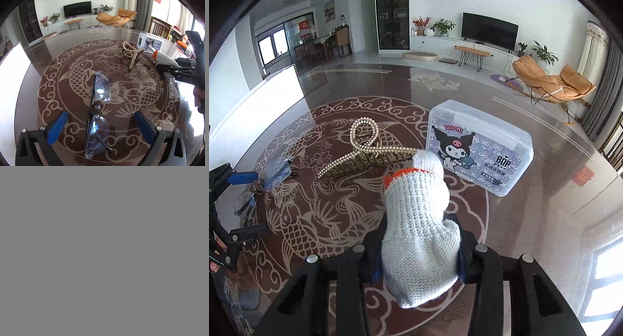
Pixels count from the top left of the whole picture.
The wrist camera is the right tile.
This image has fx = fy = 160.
**Question:** width of the knitted glove located at column 418, row 227? Round it.
**Answer:** ~4 centimeters

